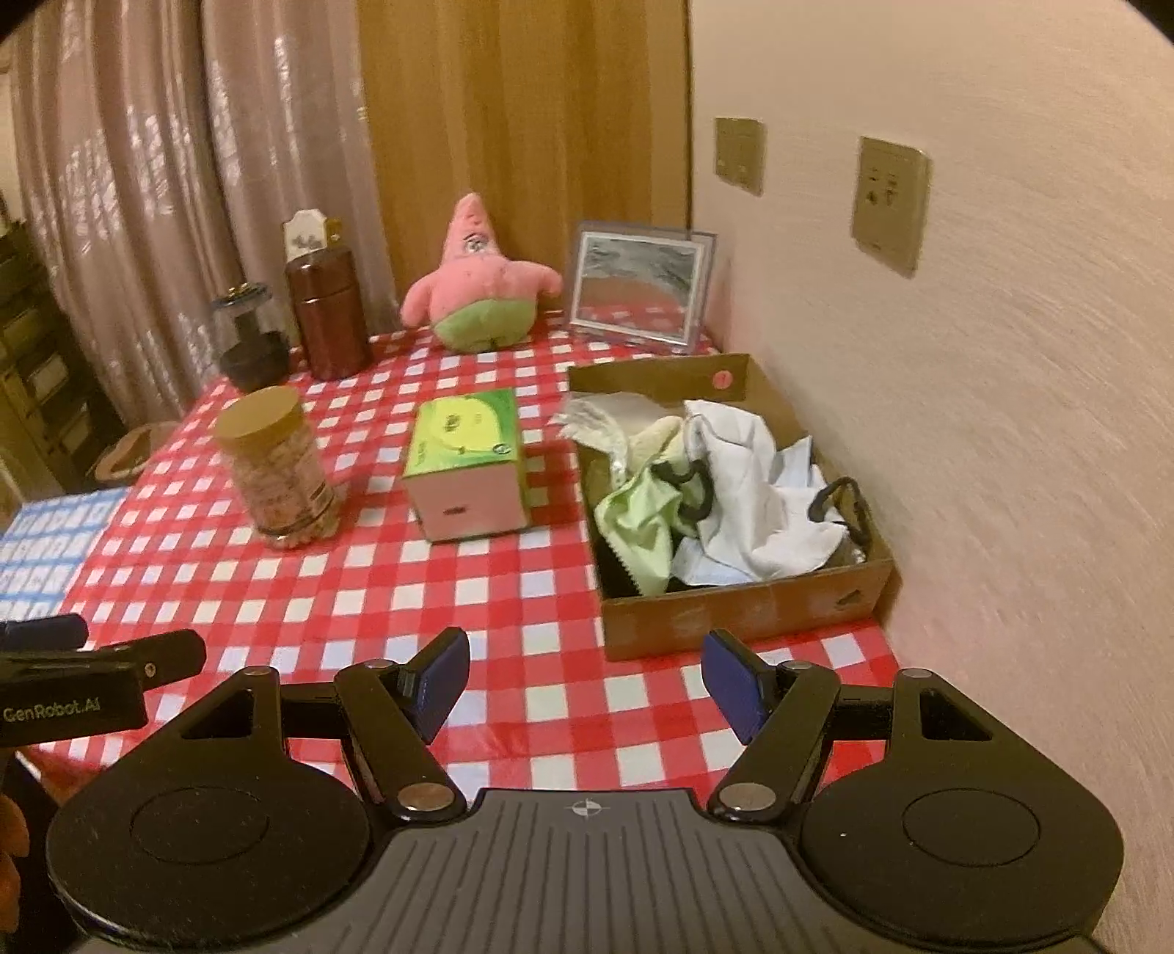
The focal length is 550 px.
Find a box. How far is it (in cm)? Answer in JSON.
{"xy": [467, 465], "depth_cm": 44.0}
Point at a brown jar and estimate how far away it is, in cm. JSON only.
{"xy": [323, 282], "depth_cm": 69.3}
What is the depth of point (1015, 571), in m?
0.23
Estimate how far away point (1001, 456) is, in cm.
24.0
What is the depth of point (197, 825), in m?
0.04
